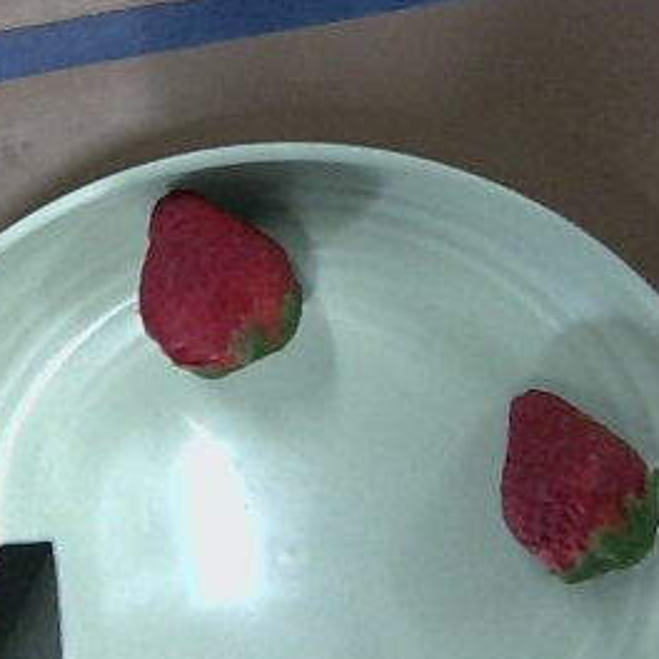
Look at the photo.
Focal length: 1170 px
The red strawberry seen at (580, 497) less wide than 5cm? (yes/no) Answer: Yes.
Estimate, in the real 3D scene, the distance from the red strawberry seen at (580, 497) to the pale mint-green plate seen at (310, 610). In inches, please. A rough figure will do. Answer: Approximately 3in.
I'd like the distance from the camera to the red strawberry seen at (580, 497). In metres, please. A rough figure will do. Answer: Approximately 0.23m.
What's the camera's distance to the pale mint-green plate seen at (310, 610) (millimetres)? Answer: Approximately 266mm.
